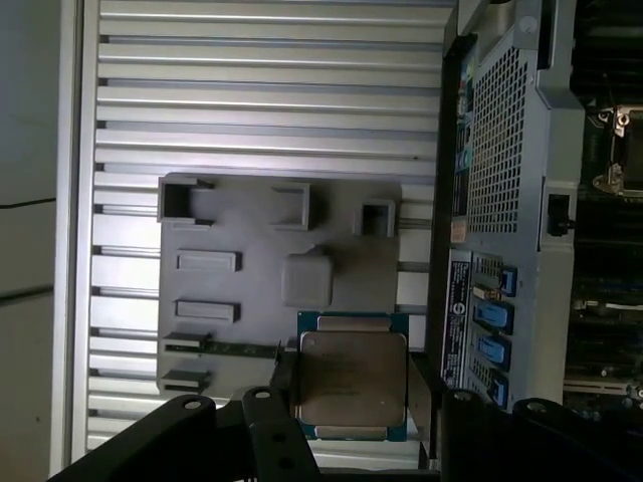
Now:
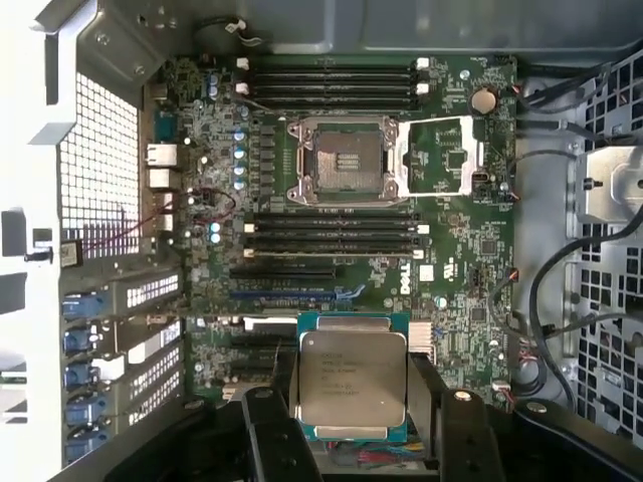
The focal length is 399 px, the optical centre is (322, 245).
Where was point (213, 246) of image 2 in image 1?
hidden
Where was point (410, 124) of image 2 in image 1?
out of view
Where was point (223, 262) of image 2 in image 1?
hidden
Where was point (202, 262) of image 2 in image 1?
hidden
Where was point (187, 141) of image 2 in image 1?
hidden
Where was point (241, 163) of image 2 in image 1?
hidden
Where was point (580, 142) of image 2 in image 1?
out of view
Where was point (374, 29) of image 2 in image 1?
out of view
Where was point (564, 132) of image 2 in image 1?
out of view
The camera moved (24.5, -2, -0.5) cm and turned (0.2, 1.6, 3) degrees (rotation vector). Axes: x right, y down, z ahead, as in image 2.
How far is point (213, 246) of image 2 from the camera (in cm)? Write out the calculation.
In image 1: hidden, so can't triangulate
Depth ≈ 34.3 cm
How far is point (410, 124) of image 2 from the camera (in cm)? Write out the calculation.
In image 1: out of view, so can't triangulate
Depth ≈ 32.5 cm
